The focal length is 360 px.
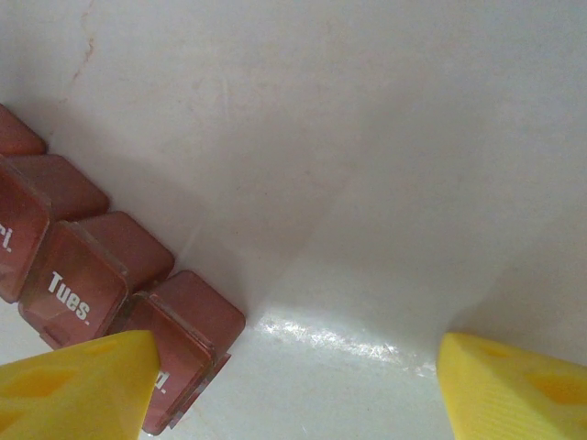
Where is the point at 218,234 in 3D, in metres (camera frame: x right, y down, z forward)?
(-0.021, 0.004, 0.103)

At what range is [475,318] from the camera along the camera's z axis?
87mm

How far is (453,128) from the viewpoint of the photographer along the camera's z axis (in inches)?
3.11

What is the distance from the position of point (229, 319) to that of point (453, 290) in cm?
5.8

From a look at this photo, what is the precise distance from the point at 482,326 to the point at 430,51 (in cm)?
6.5

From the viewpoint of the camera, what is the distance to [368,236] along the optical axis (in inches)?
3.55

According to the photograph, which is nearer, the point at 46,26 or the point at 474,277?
the point at 474,277

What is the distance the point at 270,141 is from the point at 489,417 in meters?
0.078

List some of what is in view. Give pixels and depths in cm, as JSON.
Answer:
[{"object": "table", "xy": [367, 137], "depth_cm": 8.5}]

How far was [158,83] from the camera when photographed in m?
0.099

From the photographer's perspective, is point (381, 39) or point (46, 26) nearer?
point (381, 39)

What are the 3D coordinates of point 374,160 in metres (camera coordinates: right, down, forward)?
(0.020, -0.014, 0.086)

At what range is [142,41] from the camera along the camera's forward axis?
9.7 cm

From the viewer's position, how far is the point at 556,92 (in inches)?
2.83

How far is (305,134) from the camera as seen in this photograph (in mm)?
89

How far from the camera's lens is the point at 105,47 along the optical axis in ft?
0.331

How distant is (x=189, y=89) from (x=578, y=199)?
95 millimetres
